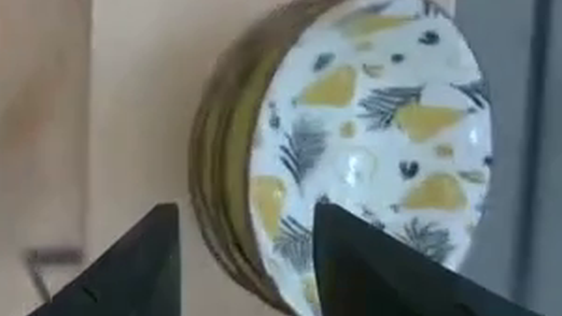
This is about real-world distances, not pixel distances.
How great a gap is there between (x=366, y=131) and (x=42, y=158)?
8.36 inches

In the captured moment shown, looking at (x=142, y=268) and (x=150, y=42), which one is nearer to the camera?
(x=142, y=268)

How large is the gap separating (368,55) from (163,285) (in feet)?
0.558

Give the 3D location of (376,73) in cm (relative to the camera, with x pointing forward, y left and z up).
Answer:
(23.9, -3.5, 3.2)

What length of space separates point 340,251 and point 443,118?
0.156 m

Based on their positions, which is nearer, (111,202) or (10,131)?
(111,202)

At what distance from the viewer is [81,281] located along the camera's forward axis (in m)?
0.074

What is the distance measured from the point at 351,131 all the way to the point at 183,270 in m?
0.088

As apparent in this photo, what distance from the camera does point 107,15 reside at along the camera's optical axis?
0.768 feet

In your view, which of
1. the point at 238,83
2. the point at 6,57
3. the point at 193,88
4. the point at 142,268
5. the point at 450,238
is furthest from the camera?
the point at 6,57

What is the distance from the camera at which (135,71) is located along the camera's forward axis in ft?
0.798

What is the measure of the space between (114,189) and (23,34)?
15.7 centimetres

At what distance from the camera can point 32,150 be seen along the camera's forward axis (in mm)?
355

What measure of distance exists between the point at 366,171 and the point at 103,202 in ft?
0.346

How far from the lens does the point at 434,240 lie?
0.226m

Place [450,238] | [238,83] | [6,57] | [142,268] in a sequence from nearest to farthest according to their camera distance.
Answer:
1. [142,268]
2. [238,83]
3. [450,238]
4. [6,57]

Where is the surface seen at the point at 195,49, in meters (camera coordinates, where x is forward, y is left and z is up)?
(0.255, 0.037, 0.046)

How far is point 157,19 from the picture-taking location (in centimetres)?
24.6

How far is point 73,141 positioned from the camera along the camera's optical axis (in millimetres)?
367

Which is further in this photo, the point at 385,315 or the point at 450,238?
the point at 450,238

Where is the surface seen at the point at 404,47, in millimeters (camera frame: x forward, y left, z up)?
(226, -44, 40)

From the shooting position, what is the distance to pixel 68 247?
37.6 cm

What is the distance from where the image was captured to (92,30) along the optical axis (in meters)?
0.232
